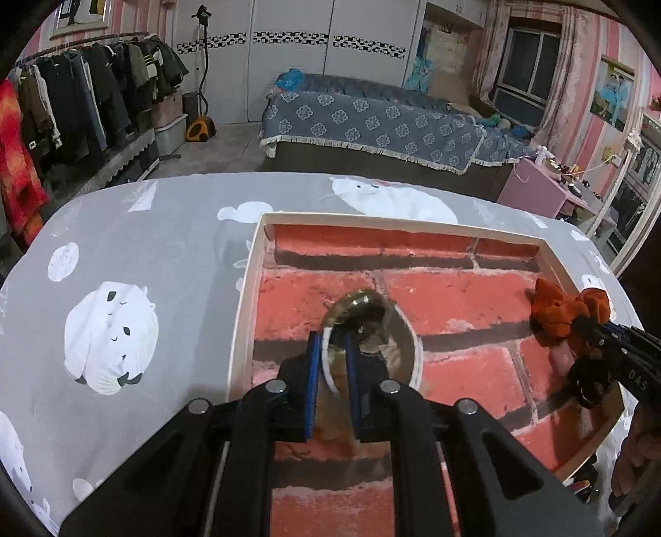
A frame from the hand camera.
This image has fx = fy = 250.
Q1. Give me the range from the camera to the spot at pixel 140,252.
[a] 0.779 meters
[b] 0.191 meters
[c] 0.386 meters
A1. [b]

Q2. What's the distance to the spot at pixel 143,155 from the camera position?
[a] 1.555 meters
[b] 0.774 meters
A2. [a]

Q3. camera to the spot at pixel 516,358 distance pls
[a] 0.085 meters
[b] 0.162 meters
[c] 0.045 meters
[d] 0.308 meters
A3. [b]

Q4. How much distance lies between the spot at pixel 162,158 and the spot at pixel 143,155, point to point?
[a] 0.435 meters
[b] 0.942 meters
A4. [a]

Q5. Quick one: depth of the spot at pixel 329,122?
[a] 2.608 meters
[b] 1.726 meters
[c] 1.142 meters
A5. [c]

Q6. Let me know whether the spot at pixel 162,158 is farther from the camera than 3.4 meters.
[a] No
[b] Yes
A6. [a]

